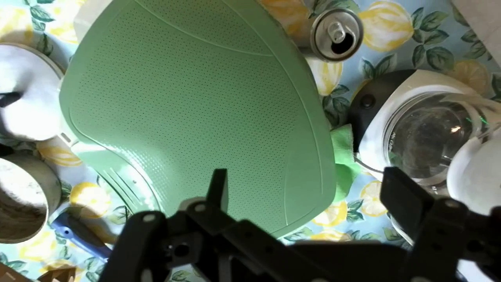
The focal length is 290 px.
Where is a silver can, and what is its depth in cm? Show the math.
Pixel: (337, 23)
Edge pixels: (310, 35), (363, 35)
Apparent span = 363 − 310 = 53 px
Physical span ≈ 5.8 cm
Distance = focal length × physical span ÷ apparent span = 290 × 5.8 ÷ 53 = 31.7 cm
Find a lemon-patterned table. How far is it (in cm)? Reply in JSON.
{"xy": [371, 197], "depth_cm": 52.5}
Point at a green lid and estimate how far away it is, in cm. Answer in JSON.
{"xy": [203, 102], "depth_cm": 23.5}
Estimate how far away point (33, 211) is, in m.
0.523
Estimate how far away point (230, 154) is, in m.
0.251
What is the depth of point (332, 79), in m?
0.461
